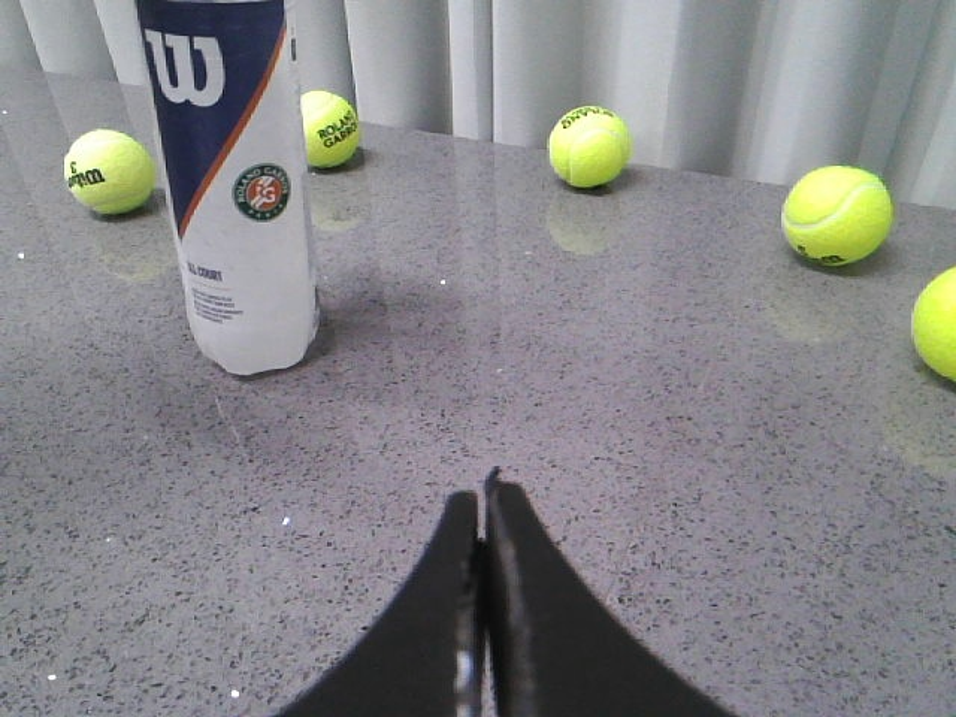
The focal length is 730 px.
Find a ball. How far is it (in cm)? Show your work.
Pixel: (589, 142)
Opposite edges: (548, 147), (631, 147)
Size in the image = 631 - 548 = 83 px
Actual size ≈ 6.8 cm
Depth = focal length · actual size / size in the image = 730 · 6.8 / 83 = 59.8 cm
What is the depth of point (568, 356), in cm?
44.1
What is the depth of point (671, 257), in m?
0.536
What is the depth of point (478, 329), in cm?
46.7
